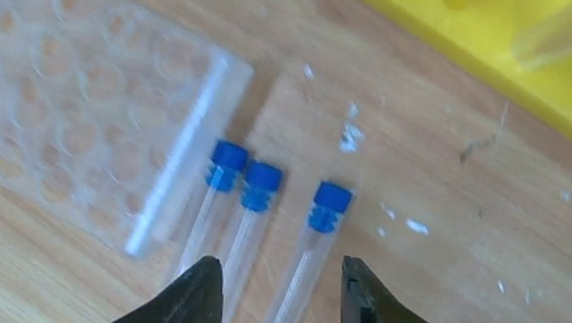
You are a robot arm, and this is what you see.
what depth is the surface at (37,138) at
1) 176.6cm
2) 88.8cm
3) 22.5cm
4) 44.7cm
3
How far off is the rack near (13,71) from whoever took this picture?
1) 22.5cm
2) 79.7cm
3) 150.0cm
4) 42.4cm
1
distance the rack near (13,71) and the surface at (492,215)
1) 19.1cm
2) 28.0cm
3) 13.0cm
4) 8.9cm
1
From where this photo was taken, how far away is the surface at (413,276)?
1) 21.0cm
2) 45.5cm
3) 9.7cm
1
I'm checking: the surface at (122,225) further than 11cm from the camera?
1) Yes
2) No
1
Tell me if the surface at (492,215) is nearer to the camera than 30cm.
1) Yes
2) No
1
